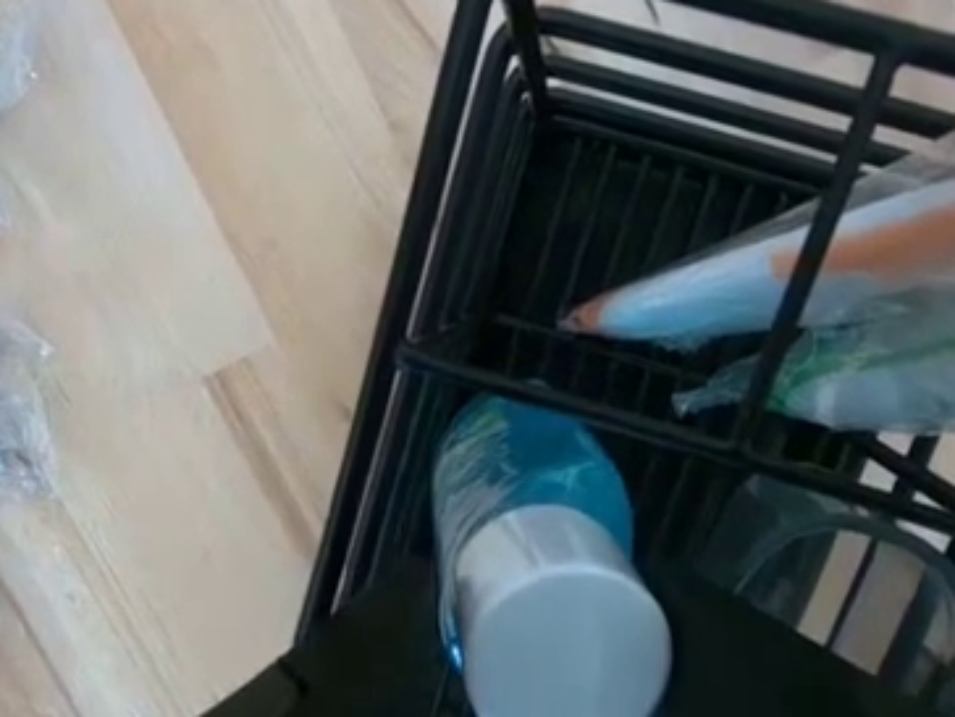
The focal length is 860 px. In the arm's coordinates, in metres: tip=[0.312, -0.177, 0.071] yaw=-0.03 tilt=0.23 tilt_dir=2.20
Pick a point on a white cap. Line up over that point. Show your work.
White cap: pixel (565, 636)
Spot straight below the gripper: (540, 591)
Offset right in the picture ≈ 0.004 m
Offset up in the picture ≈ 0.003 m
Picture right, in the arm's axes = (cos(yaw), sin(yaw)) = (cos(-0.03), sin(-0.03)) = (1.000, -0.030)
Picture up, in the arm's axes = (-sin(yaw), cos(yaw)) = (0.030, 1.000)
Move = offset right × picture right + offset up × picture up = 0.004 × (1.000, -0.030) + 0.003 × (0.030, 1.000) = (0.004, 0.003) m
Target = tip + move = (0.312, -0.177) + (0.004, 0.003) = (0.316, -0.174) m
Distance to move = √(0.004² + 0.003²) = 0.005 m
Already lined up (within 0.02 m)? 0.005 < 0.02, so yes
